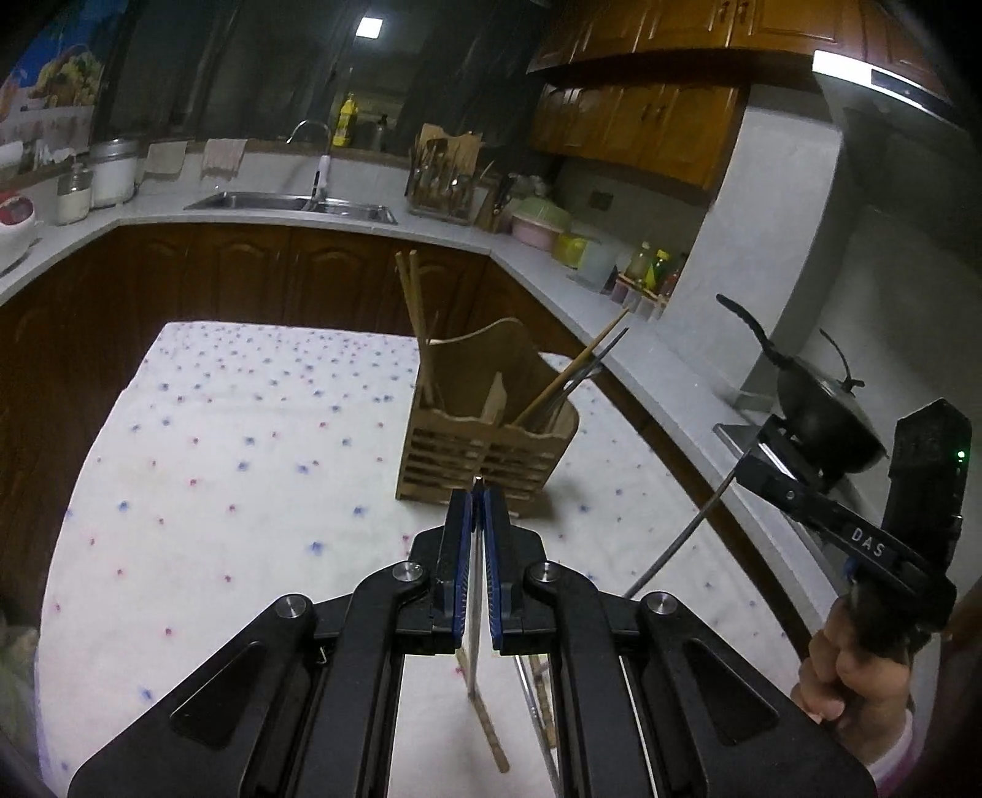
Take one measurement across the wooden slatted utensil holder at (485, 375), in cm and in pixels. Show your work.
Actual size ≈ 14.9 cm
Edges: (484, 477), (509, 318)
Size in pixels = √((509 − 484)² + (477 − 318)²) = 161 px
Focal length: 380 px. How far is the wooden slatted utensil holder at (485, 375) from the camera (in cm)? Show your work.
Depth = focal length × actual size ÷ size in pixels = 380 × 14.9 ÷ 161 = 35.2 cm
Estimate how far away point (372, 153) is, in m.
1.386
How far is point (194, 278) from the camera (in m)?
1.006
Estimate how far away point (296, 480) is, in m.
0.342
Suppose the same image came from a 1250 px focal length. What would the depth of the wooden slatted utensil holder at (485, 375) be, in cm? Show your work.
Depth = focal length × actual size ÷ size in pixels = 1250 × 14.9 ÷ 161 = 115.7 cm
